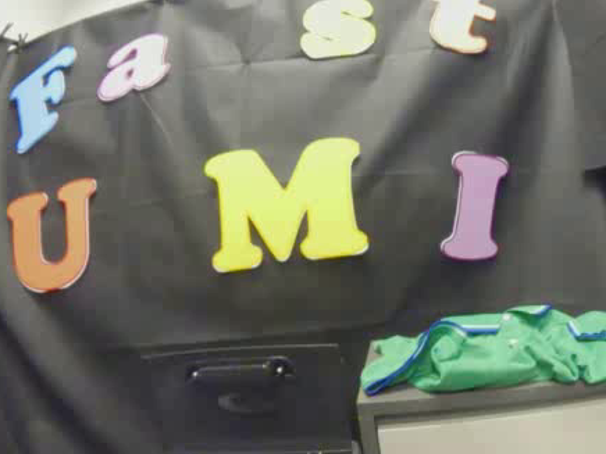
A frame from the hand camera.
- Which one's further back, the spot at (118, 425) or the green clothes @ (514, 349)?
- The spot at (118, 425)
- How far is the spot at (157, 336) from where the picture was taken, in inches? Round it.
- 41 in
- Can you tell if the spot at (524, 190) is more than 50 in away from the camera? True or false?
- False
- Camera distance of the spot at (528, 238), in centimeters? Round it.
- 94 cm
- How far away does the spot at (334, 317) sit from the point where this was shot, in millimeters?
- 1001 mm
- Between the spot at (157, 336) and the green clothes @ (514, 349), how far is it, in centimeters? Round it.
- 89 cm
